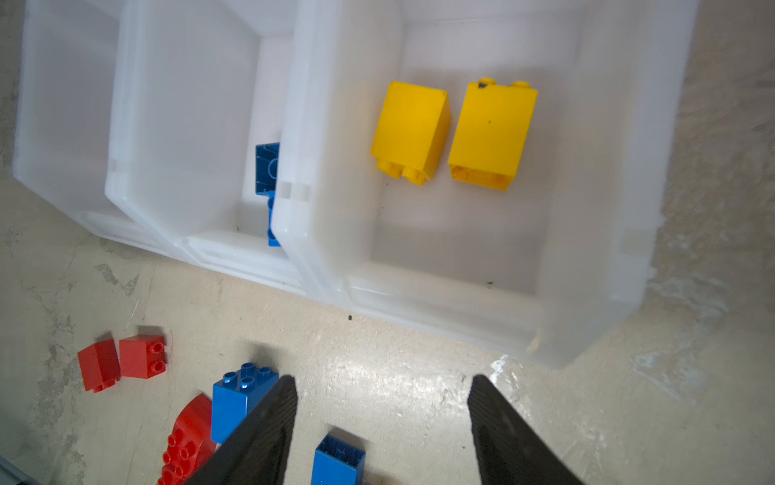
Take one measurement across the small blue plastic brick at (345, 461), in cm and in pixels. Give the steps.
Physical span ≈ 3.4 cm
Endpoints: (314, 458), (364, 463)
Apparent span = sqrt((364 - 314)^2 + (463 - 458)^2) = 50 px
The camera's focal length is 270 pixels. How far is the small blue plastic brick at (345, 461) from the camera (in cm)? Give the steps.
Depth = focal length * physical span / apparent span = 270 * 3.4 / 50 = 18.4 cm
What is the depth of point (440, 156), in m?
0.170
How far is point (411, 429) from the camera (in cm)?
18.0
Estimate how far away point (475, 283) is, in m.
0.163
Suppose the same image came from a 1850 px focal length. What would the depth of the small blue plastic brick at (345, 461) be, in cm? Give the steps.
Depth = focal length * physical span / apparent span = 1850 * 3.4 / 50 = 125.8 cm
